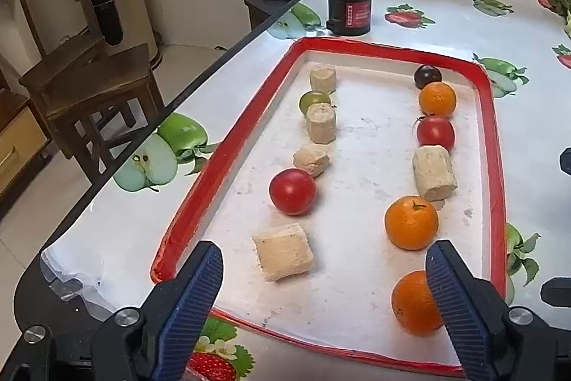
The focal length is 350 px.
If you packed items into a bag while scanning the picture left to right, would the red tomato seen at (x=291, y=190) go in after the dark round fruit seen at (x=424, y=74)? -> no
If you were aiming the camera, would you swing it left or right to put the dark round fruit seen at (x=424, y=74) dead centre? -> right
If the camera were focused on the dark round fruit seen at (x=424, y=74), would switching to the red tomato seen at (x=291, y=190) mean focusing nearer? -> yes
